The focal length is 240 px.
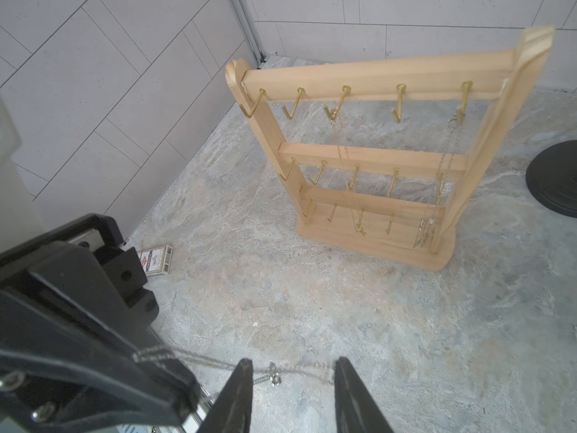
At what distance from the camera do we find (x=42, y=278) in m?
0.095

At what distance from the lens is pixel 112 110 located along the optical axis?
1.886 ft

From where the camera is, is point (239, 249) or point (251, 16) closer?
point (239, 249)

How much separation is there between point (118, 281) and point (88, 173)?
1.928ft

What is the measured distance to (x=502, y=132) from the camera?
17.0 cm

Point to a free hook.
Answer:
(398, 109)

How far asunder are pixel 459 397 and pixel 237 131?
664 millimetres

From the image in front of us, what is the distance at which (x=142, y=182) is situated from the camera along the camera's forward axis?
0.680 meters

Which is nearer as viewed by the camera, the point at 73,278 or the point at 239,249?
the point at 73,278

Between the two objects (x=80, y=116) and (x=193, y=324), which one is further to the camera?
(x=80, y=116)

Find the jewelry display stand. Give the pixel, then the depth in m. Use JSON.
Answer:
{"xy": [369, 157], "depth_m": 0.263}

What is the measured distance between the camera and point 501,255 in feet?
1.112

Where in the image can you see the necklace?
[275, 375]

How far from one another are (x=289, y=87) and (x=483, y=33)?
44.6 cm

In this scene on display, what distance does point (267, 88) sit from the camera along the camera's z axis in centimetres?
23.1

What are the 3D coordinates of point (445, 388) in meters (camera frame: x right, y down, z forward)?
(0.202, 0.206, 0.298)

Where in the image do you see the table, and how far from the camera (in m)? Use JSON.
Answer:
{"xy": [444, 337], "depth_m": 0.321}

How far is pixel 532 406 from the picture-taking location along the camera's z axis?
10.42 inches

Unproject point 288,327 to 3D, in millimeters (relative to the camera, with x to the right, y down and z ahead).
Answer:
(0, 175, 398)

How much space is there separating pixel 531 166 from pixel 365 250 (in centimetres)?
27.3

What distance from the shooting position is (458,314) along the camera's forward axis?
32.7cm
